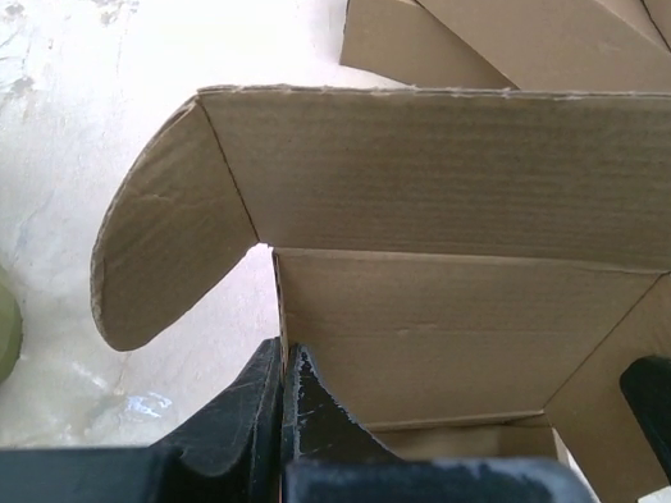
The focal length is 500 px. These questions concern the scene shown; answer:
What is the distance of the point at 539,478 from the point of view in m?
0.033

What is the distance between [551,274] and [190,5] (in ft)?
1.252

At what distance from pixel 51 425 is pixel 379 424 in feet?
0.594

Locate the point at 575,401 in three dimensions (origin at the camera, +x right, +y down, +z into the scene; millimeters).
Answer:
(82, 51, 170)

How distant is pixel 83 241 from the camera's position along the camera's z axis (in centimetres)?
30.5

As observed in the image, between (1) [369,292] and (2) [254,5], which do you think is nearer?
(1) [369,292]

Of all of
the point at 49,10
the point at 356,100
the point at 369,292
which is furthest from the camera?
the point at 49,10

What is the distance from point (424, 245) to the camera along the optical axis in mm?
123

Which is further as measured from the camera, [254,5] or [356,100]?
[254,5]

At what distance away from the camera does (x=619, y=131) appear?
0.294 ft

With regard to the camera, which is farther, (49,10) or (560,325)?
(49,10)

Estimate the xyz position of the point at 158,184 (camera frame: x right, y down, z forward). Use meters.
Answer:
(-0.032, -0.012, 0.088)

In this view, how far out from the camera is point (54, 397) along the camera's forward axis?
0.262 meters

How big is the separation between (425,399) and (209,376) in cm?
13.8

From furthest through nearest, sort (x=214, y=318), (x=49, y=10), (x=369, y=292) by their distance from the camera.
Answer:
(x=49, y=10)
(x=214, y=318)
(x=369, y=292)

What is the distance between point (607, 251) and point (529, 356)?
0.175 ft

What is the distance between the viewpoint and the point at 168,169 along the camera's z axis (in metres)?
0.088

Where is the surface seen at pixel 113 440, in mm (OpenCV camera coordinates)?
(-118, 101, 255)

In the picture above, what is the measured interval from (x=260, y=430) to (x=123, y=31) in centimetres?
39.5

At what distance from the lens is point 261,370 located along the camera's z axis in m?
0.117

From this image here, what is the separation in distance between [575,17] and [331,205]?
0.228 m

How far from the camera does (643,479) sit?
145 mm

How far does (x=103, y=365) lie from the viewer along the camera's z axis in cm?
27.2
